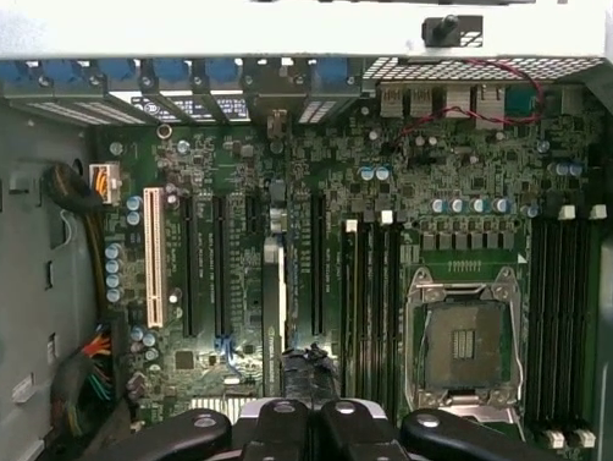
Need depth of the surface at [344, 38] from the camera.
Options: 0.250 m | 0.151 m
0.151 m
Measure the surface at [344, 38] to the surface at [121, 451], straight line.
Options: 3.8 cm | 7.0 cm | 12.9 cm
12.9 cm
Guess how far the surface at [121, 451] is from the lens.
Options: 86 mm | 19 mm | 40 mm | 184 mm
86 mm
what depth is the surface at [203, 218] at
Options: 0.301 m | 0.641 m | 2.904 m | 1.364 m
0.301 m
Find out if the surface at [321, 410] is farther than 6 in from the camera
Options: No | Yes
No
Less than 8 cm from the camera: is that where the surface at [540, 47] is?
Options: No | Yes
No
